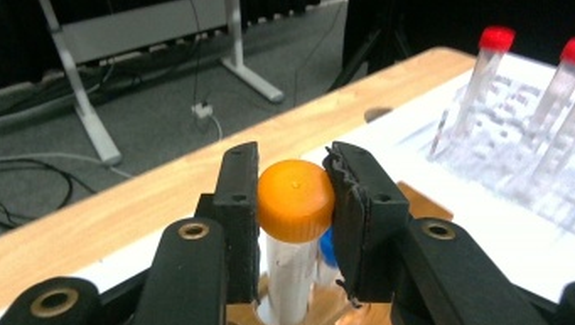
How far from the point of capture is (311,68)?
1.89 meters

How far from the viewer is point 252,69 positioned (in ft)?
6.15

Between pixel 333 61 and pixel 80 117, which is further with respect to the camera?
pixel 333 61

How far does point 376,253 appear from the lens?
78mm

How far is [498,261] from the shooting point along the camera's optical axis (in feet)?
0.93

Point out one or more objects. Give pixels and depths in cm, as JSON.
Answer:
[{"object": "tube", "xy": [292, 238], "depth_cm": 8.6}]

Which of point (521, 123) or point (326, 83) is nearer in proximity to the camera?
point (521, 123)

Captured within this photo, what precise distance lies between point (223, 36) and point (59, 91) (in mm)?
996

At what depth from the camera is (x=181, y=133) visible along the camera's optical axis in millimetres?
1441

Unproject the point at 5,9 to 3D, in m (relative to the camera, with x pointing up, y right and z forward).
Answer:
(0.677, -1.241, 1.511)

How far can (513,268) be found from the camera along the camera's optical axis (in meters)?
0.28

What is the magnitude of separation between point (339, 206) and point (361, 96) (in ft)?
1.43

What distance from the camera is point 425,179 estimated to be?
350 millimetres

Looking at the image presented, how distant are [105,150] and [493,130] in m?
1.30

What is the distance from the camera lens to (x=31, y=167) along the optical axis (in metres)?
1.27

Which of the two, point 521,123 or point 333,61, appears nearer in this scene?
point 521,123

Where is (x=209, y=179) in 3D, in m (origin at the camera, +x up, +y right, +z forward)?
(-0.017, -0.080, 0.371)

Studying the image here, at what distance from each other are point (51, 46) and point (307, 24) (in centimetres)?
147.9
